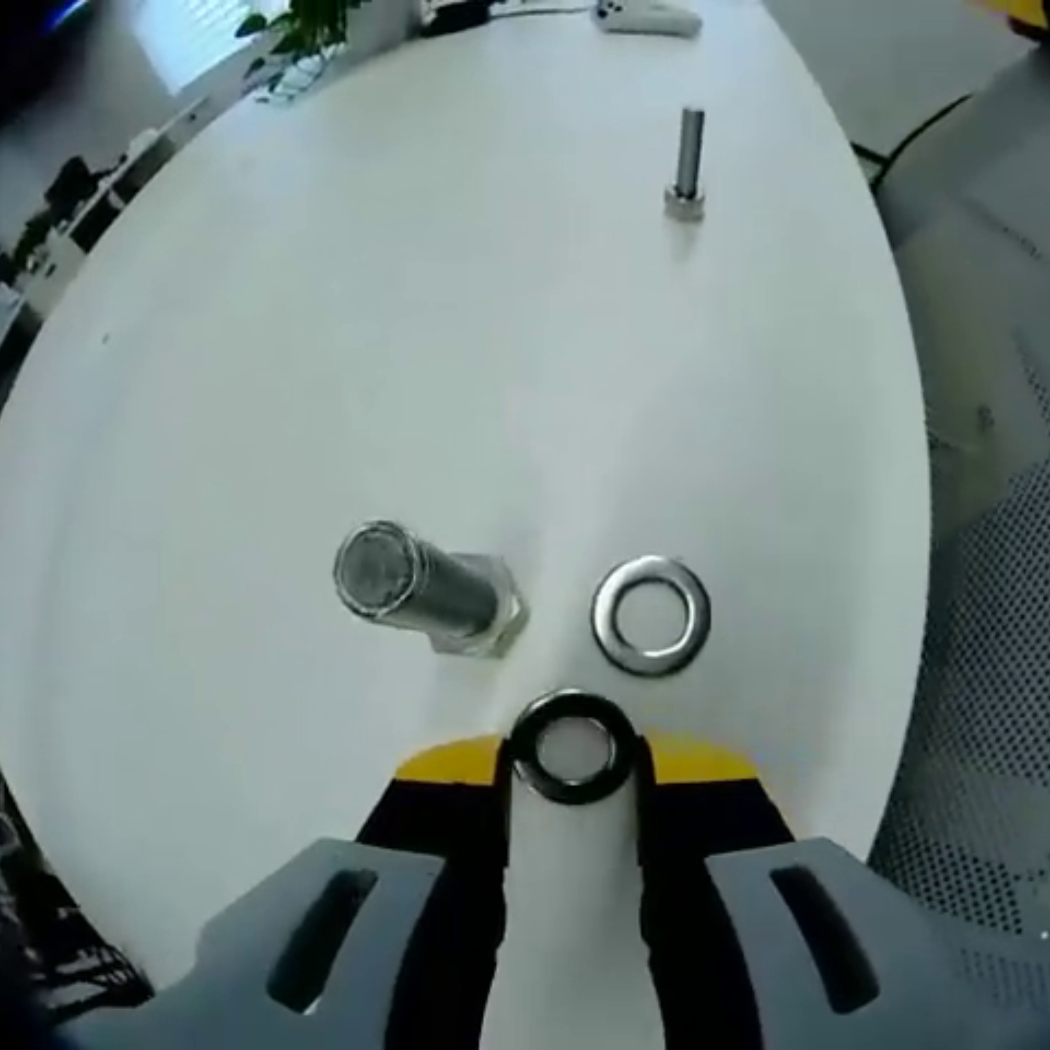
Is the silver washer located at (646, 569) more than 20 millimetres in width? yes
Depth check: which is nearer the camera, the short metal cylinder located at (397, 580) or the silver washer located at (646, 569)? That's the short metal cylinder.
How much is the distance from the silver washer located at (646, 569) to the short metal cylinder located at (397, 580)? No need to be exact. They're about 3 inches apart.
